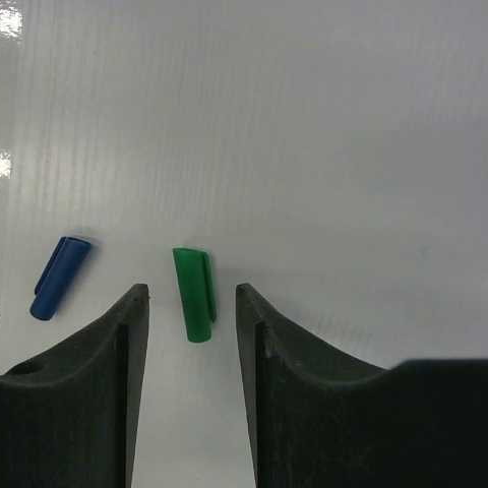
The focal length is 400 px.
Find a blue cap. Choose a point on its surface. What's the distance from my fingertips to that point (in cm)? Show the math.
Where the fingertips would meet: pixel (191, 291), depth ≈ 15.0 cm
Blue cap: pixel (71, 251), depth ≈ 17.1 cm
Ahead = object depth - fingertip depth = 17.1 - 15.0 = 2.1 cm
Right of the fingertips ≈ -5.2 cm
Down from the fingertips ≈ -1.5 cm
Distance = √(ahead² + right² + down²) = √(2.1² + (-5.2)² + (-1.5)²) = 5.8 cm
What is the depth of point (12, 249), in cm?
18.3
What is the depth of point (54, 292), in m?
0.18
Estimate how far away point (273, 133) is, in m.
0.16
